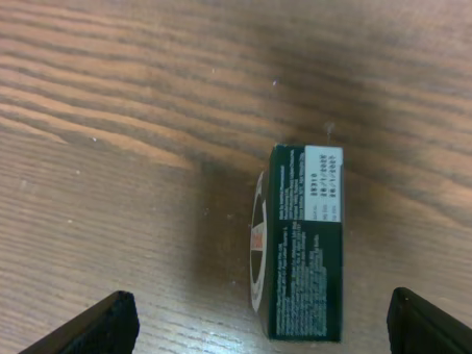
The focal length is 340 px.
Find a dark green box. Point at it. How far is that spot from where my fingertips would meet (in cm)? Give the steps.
Where the fingertips would meet: pixel (251, 308), depth ≈ 9.5 cm
Dark green box: pixel (297, 213), depth ≈ 10.8 cm
Ahead = object depth − fingertip depth = 10.8 − 9.5 = 1.3 cm
Right of the fingertips ≈ 1.4 cm
Down from the fingertips ≈ -2.6 cm
Distance = √(ahead² + right² + down²) = √(1.3² + 1.4² + (-2.6)²) = 3.2 cm
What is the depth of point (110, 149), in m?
0.184
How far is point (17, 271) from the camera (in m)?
0.173
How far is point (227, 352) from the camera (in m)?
0.163
